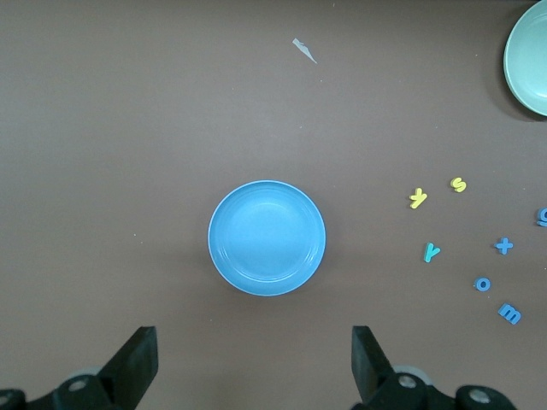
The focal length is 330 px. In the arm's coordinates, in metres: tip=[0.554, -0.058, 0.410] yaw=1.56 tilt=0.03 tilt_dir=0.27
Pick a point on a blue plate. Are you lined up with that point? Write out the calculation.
Blue plate: at (267, 226)
Where the gripper would land: (268, 217)
Gap right in the picture ~ -0.003 m
Gap up in the picture ~ -0.017 m
Picture right, in the arm's axes = (cos(yaw), sin(yaw)) = (cos(1.56), sin(1.56)) = (0.011, 1.000)
Picture up, in the arm's axes = (-sin(yaw), cos(yaw)) = (-1.000, 0.011)
Move = gap right * picture right + gap up * picture up = -0.003 * (0.011, 1.000) + (-0.017) * (-1.000, 0.011) = (0.017, -0.003) m
Target = tip + move = (0.554, -0.058) + (0.017, -0.003) = (0.571, -0.061) m
Length of the move = sqrt(0.017**2 + (-0.003)**2) = 0.017 m
Lined up (within 0.02 m)? 0.017 < 0.02, so yes
